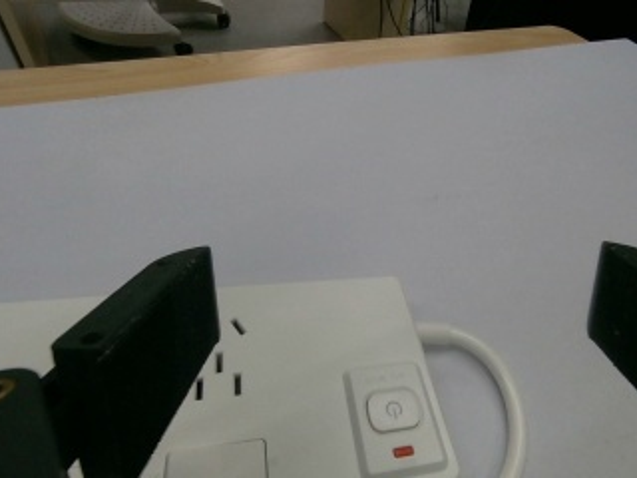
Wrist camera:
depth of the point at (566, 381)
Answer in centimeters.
18.7 centimeters
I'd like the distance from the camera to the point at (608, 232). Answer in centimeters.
25.9 centimeters
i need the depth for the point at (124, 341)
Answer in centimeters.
6.8 centimeters
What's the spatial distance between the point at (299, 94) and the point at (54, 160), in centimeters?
17.4 centimeters
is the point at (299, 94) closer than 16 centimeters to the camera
No
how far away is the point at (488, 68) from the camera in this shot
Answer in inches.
16.4 inches
